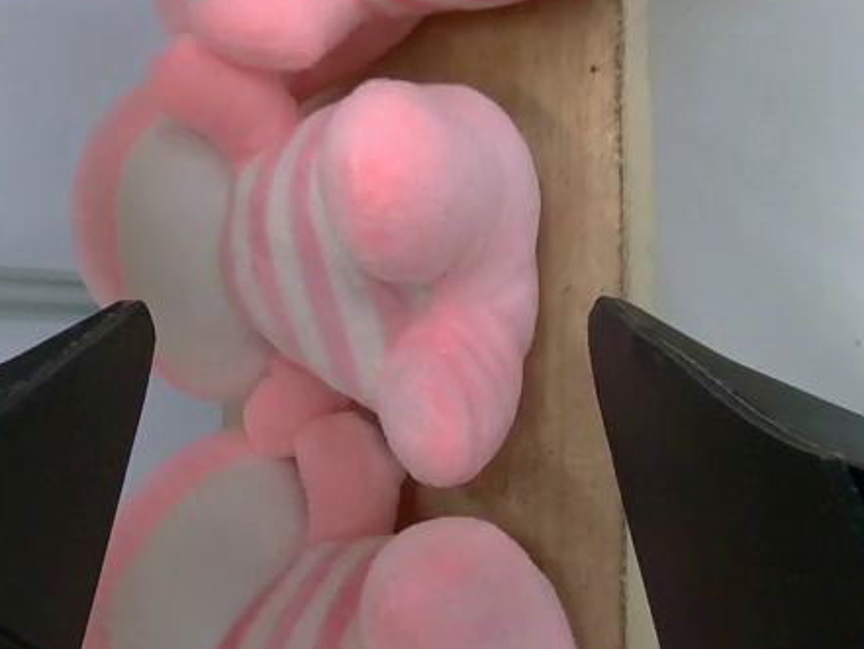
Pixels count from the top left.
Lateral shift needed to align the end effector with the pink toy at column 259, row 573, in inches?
Just about 1.2 in left.
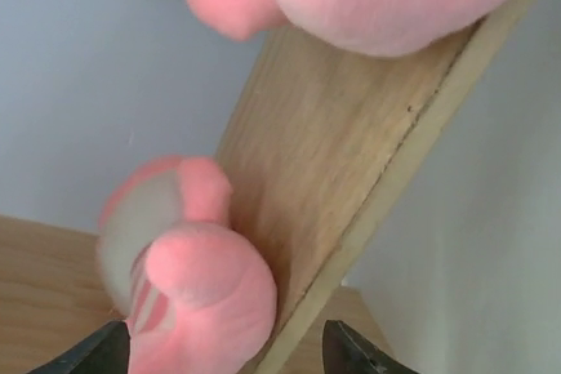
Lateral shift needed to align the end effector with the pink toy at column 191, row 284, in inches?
Just about 0.7 in left.
